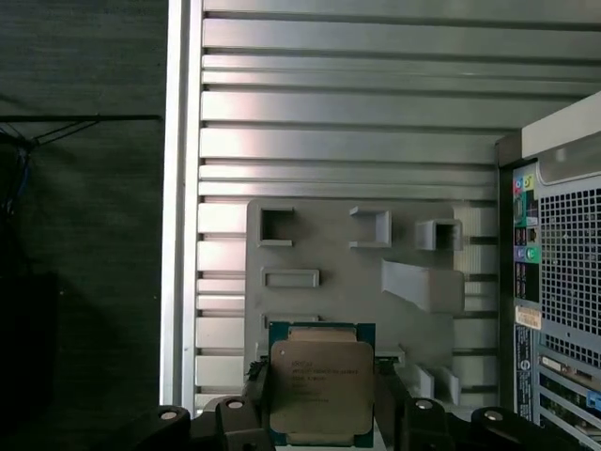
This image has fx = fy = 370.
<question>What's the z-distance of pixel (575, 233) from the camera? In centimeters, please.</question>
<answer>Roughly 30.3 centimeters</answer>
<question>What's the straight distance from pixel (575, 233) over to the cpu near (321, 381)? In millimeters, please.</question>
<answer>Roughly 272 millimeters</answer>
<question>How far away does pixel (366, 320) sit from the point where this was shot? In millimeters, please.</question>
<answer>Roughly 386 millimeters</answer>
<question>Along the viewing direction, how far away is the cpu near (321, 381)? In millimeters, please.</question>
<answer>Roughly 152 millimeters</answer>
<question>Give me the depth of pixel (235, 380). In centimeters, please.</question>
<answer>Roughly 38.6 centimeters</answer>
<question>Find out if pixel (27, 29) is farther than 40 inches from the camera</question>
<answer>Yes</answer>
